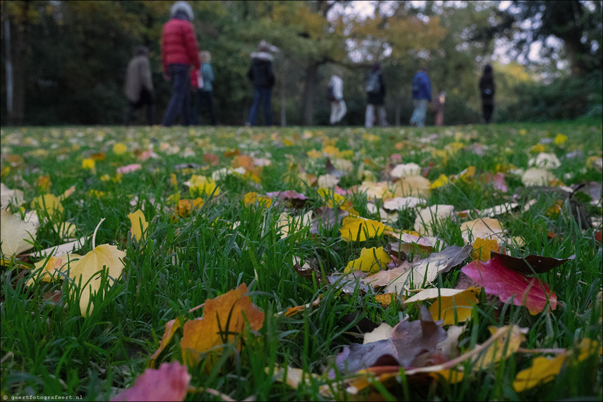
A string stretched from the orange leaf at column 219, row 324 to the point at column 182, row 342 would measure 3.4 cm.
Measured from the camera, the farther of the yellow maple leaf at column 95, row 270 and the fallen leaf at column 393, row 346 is the yellow maple leaf.
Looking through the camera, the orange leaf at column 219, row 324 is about 52.1 cm away.
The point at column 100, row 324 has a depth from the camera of 60.0 cm.
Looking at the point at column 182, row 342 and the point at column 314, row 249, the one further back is the point at column 314, row 249.
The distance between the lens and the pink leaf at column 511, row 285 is 58.9 cm.
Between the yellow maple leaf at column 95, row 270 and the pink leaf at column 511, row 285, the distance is 42.4 cm.
